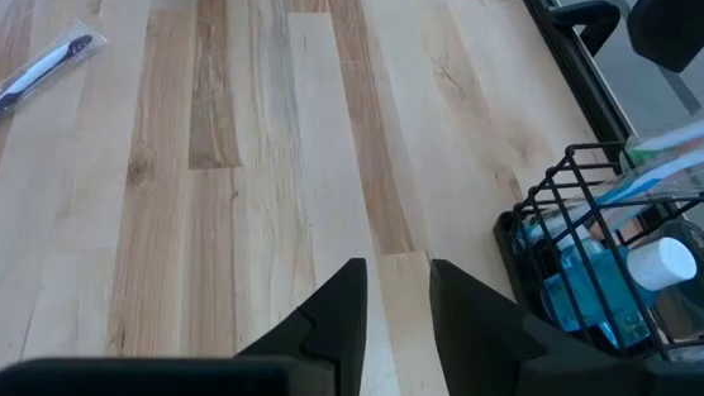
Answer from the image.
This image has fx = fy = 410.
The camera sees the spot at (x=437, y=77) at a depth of 393 mm.
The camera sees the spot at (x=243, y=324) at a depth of 263 mm.
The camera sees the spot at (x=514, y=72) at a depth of 408 mm.
